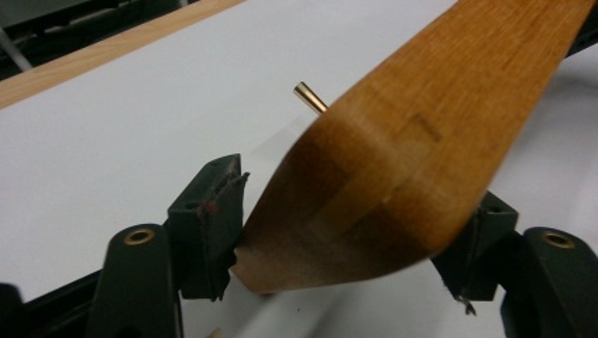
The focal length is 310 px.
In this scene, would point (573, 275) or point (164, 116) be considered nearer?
point (573, 275)

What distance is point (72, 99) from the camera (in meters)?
0.232

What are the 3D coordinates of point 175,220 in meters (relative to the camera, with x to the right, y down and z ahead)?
(-0.027, 0.012, 0.068)

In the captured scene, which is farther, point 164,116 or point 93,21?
point 93,21

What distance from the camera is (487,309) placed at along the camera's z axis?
0.128 metres

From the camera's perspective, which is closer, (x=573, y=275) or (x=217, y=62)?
(x=573, y=275)

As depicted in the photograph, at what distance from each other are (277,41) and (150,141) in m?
0.150

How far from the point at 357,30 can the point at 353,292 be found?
24.4 centimetres

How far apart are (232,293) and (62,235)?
97 millimetres

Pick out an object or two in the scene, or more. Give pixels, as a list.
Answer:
- board [416,141]
- small brass pin [308,97]

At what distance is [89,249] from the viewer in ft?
0.494

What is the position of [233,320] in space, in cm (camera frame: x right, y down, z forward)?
(-2.7, 6.4, 12.8)

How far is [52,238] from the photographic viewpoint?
0.508 ft

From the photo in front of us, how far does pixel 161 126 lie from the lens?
20.9 cm

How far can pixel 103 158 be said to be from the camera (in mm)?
191

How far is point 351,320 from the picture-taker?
127 millimetres

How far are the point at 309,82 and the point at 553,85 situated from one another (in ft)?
0.613

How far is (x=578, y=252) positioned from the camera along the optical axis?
60 mm
